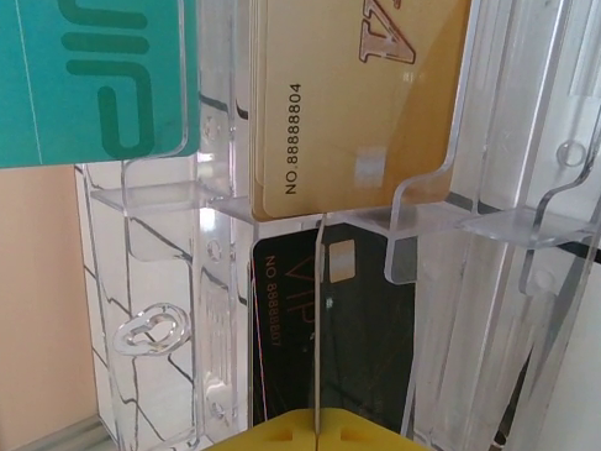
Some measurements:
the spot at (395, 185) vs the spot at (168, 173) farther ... the spot at (168, 173)
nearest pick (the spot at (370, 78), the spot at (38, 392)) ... the spot at (370, 78)
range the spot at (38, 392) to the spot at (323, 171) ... 53.8cm
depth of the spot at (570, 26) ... 12.7cm
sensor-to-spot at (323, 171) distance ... 11.5cm
